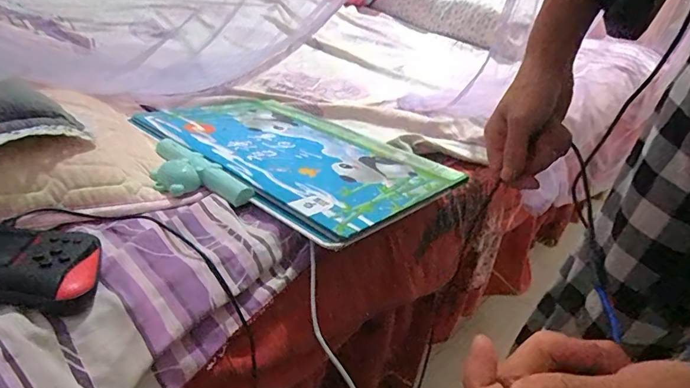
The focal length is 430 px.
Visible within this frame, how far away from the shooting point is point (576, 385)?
18.7cm

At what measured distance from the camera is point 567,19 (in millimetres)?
396

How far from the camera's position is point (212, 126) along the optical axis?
592mm

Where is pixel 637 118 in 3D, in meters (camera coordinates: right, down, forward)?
(0.814, -0.209, 1.249)

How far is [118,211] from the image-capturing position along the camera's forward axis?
0.397 metres

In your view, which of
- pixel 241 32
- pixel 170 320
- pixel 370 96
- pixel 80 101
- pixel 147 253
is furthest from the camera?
pixel 241 32

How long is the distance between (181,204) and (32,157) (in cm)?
13.1

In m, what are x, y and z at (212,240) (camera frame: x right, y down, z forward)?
(-0.119, 0.042, 0.383)

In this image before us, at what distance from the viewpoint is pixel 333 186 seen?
471 mm

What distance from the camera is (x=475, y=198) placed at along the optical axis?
0.644m

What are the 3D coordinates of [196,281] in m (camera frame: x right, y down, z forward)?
(-0.119, 0.070, 0.341)

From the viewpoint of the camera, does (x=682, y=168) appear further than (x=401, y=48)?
No

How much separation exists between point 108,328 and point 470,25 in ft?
4.193

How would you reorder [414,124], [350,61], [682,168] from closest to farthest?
1. [682,168]
2. [414,124]
3. [350,61]

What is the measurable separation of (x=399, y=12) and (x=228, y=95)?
98.7cm

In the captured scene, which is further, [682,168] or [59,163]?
[682,168]

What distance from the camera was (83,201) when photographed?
383 millimetres

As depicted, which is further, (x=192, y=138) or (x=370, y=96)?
(x=370, y=96)

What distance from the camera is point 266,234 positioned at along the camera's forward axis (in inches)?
15.68

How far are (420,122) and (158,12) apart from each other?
80.3 cm

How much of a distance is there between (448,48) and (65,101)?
42.96 inches

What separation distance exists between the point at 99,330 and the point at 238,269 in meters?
0.112

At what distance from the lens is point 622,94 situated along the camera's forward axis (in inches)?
48.43
